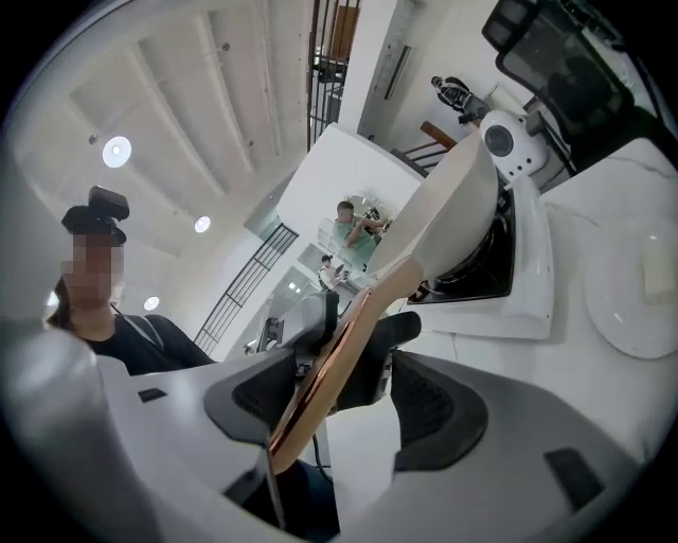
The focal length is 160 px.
Please identify which of the surface at (218,175) and the surface at (277,165) is nearest the camera.
Answer: surface at (218,175)
How much more distant than the surface at (349,211) is the surface at (371,130)? Give it in metres. Leave out the unit.
Answer: 1.3
Quick one: the surface at (350,221) nearer the lens than the surface at (340,276)?
Answer: yes
At what distance from the camera does the surface at (233,178) appear? Give it in metres. Leave out the unit.
Answer: 5.0
